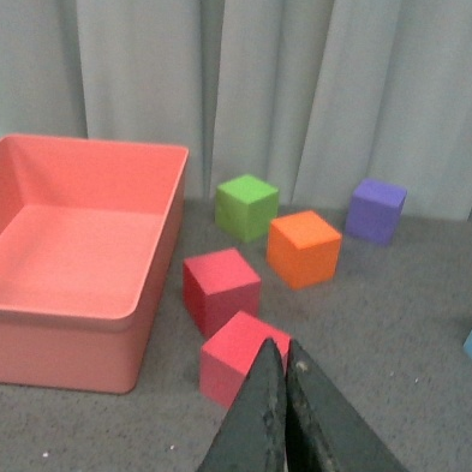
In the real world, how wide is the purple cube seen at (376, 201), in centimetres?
I'd say 6.6 cm.
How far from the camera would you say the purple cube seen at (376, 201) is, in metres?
The purple cube seen at (376, 201) sits about 0.617 m away.
